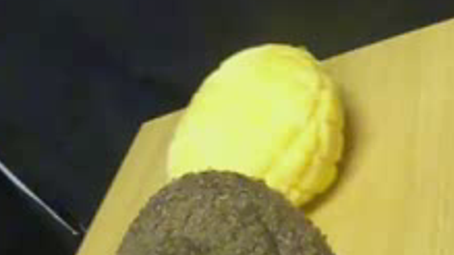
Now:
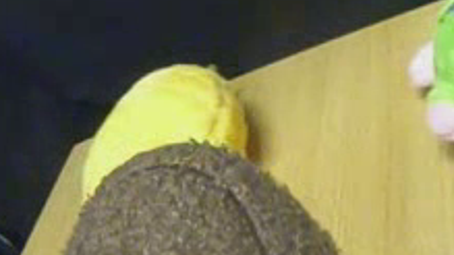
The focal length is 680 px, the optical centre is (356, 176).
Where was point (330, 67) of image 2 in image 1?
[427, 56]
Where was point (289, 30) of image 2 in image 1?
[388, 15]
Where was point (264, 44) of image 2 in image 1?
[361, 29]
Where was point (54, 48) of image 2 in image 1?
[130, 25]
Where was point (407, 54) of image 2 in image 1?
out of view
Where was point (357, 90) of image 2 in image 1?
out of view
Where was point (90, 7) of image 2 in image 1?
out of view
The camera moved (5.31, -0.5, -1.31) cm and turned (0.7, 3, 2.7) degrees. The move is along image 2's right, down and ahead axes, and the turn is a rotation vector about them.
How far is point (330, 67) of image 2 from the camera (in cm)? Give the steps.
In image 1: (427, 56)
Lens distortion: too large to triangulate
Depth by eye ≈ 67.2 cm
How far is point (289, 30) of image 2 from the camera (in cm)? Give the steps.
In image 1: (388, 15)
Lens distortion: too large to triangulate
Depth by eye ≈ 79.1 cm
